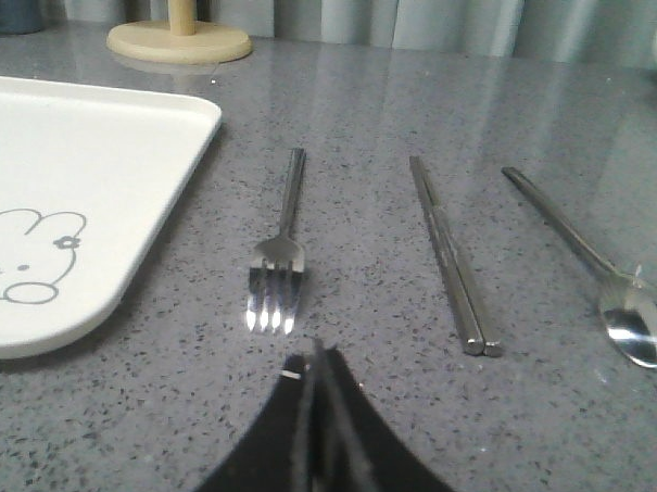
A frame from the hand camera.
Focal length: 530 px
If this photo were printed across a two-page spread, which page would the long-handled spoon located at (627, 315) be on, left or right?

Right.

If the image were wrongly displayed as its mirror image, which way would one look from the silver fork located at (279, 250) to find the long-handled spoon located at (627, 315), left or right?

Left.

